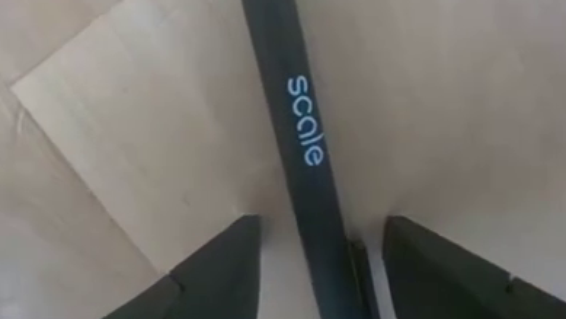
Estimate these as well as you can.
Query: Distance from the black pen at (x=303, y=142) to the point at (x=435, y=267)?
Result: approx. 31 millimeters
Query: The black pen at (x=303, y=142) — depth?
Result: approx. 85 millimeters
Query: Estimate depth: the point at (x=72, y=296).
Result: approx. 101 millimeters
